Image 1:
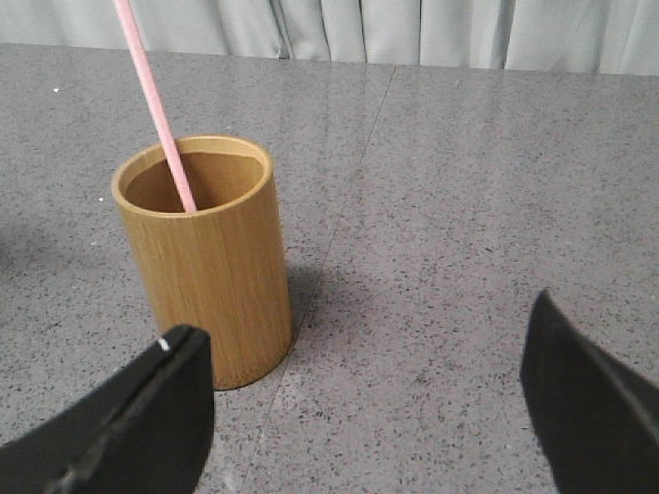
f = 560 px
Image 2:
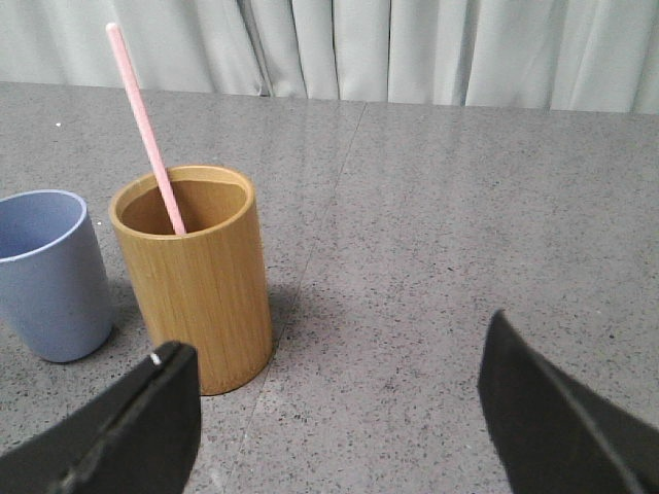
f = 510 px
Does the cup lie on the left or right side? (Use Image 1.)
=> left
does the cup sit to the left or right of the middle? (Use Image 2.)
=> left
